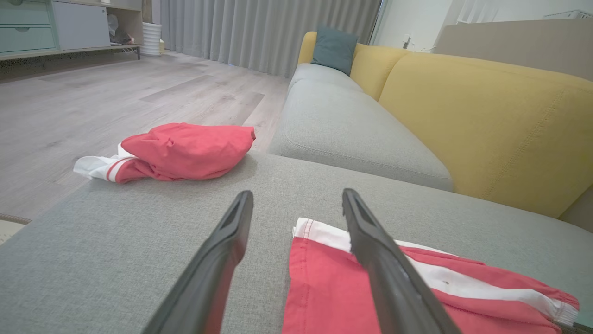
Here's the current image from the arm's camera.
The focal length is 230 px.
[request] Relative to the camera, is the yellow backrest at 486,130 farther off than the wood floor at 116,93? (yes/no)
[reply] No
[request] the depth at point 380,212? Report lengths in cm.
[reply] 34.5 centimeters
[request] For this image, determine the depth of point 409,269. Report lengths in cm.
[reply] 6.9 centimeters
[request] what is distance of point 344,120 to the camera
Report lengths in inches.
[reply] 30.6 inches
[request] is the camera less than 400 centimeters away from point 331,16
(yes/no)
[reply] Yes
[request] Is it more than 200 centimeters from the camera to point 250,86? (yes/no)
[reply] Yes
